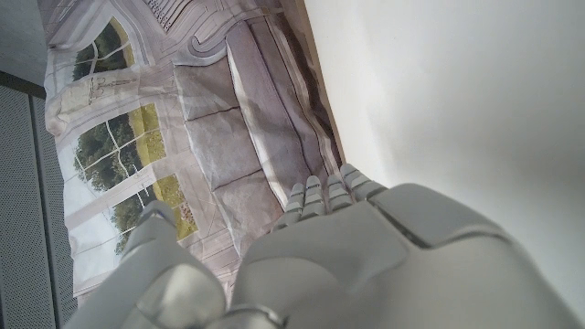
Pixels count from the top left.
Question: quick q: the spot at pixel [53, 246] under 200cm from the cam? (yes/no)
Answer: yes

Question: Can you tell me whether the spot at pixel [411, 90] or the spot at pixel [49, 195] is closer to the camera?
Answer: the spot at pixel [411, 90]

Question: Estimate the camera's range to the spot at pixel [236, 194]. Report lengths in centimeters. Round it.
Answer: 55cm

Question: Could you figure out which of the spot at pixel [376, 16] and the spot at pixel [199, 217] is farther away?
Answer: the spot at pixel [199, 217]

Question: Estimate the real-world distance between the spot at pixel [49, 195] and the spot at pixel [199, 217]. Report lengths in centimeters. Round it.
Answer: 117cm

